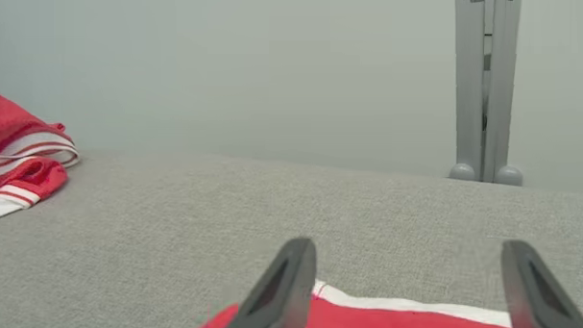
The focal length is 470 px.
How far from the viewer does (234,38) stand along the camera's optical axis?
77.9 centimetres

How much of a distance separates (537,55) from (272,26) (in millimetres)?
379

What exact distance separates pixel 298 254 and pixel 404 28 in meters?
0.60

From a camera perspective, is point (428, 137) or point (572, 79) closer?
point (572, 79)

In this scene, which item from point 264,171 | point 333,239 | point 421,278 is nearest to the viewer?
point 421,278

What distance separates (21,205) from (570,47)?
61.5 cm

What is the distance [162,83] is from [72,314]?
24.55 inches

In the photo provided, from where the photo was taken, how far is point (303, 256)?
0.10m

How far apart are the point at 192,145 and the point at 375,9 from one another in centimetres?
43.7

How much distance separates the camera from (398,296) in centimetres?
26.8

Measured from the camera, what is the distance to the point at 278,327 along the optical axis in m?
0.08

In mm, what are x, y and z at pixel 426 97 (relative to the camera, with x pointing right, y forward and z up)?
(193, 668, 96)

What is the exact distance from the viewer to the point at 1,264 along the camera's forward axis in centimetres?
39.1

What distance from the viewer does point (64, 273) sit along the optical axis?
0.36m

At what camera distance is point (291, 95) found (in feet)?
2.55

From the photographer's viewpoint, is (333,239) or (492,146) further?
(492,146)

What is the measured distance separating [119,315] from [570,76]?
0.56 metres

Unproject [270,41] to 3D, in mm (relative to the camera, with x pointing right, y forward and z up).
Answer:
(-28, 752, 181)

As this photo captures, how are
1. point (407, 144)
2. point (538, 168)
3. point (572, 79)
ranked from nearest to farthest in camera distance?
point (572, 79)
point (538, 168)
point (407, 144)

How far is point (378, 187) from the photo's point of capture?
16.02 inches

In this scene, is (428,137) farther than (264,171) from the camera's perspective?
Yes

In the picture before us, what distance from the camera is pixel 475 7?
0.59m

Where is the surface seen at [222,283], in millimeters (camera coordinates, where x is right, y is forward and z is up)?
(-44, 313, -77)
